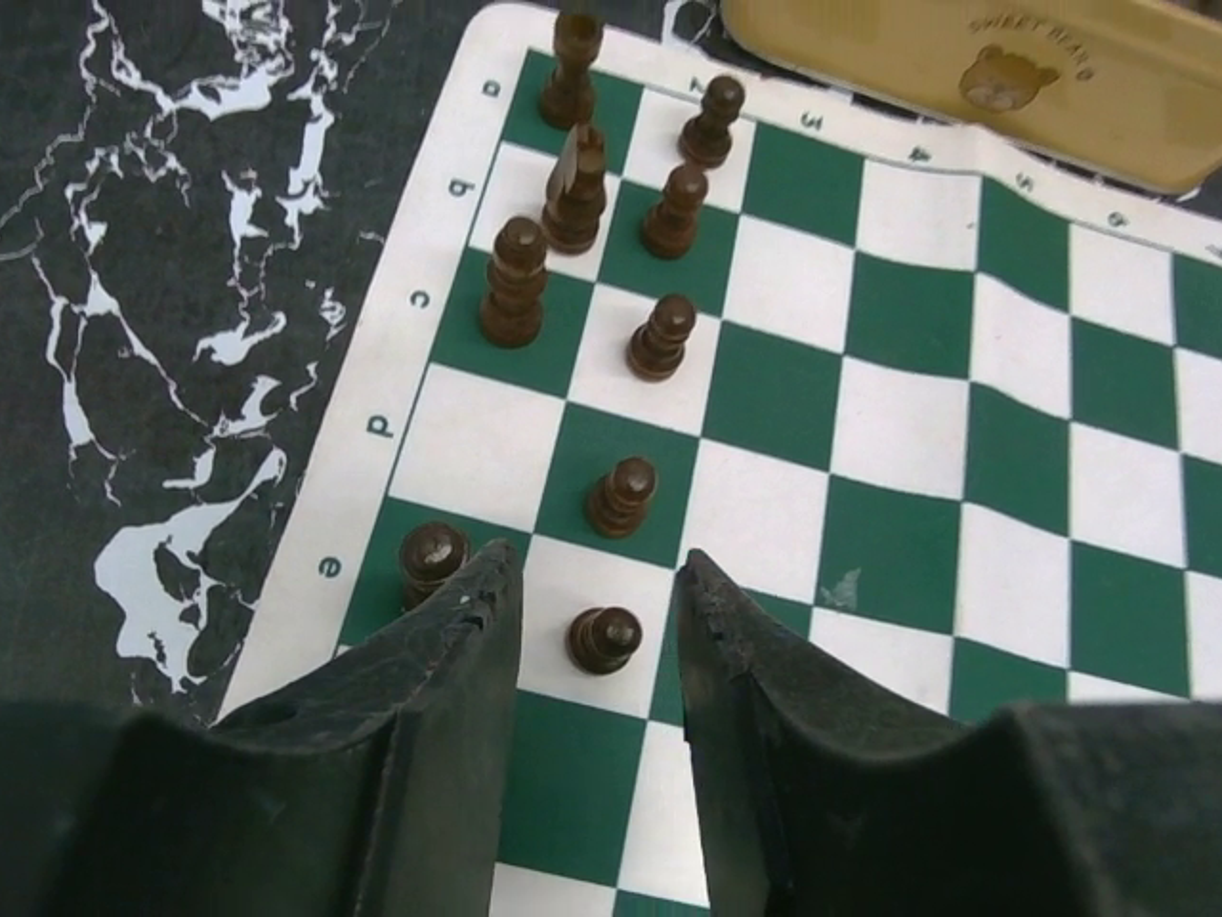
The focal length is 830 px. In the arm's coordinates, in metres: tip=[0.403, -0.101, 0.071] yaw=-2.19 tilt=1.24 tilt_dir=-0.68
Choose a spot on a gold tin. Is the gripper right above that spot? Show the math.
Gold tin: at (1138, 86)
Where the gripper would land: (558, 617)
Offset right in the picture ≈ 0.170 m
Offset up in the picture ≈ 0.160 m
Picture right, in the arm's axes = (cos(yaw), sin(yaw)) = (cos(-2.19), sin(-2.19)) = (-0.580, -0.814)
Picture up, in the arm's axes = (-sin(yaw), cos(yaw)) = (0.814, -0.580)
Move = offset right × picture right + offset up × picture up = 0.170 × (-0.580, -0.814) + 0.160 × (0.814, -0.580) = (0.032, -0.231) m
New position = tip + move = (0.403, -0.101) + (0.032, -0.231) = (0.435, -0.332) m
Length of the move = √(0.032² + (-0.231)²) = 0.233 m
Lined up (within 0.02 m)? 0.233 ≥ 0.02, so no
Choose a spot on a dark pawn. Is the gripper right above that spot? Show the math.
Dark pawn: at (655, 352)
Where the gripper would land: (558, 617)
Offset right in the picture ≈ 0.022 m
Offset up in the picture ≈ 0.067 m
Picture right, in the arm's axes = (cos(yaw), sin(yaw)) = (cos(-2.19), sin(-2.19)) = (-0.580, -0.814)
Picture up, in the arm's axes = (-sin(yaw), cos(yaw)) = (0.814, -0.580)
Move = offset right × picture right + offset up × picture up = 0.022 × (-0.580, -0.814) + 0.067 × (0.814, -0.580) = (0.042, -0.057) m
New position = tip + move = (0.403, -0.101) + (0.042, -0.057) = (0.445, -0.158) m
Length of the move = √(0.042² + (-0.057)²) = 0.071 m
Lined up (within 0.02 m)? 0.071 ≥ 0.02, so no
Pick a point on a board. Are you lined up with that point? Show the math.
Board: at (1032, 434)
Where the gripper would land: (558, 617)
Offset right in the picture ≈ 0.136 m
Offset up in the picture ≈ 0.057 m
Picture right, in the arm's axes = (cos(yaw), sin(yaw)) = (cos(-2.19), sin(-2.19)) = (-0.580, -0.814)
Picture up, in the arm's axes = (-sin(yaw), cos(yaw)) = (0.814, -0.580)
Move = offset right × picture right + offset up × picture up = 0.136 × (-0.580, -0.814) + 0.057 × (0.814, -0.580) = (-0.032, -0.144) m
New position = tip + move = (0.403, -0.101) + (-0.032, -0.144) = (0.371, -0.245) m
Length of the move = √((-0.032)² + (-0.144)²) = 0.148 m
Lined up (within 0.02 m)? 0.148 ≥ 0.02, so no
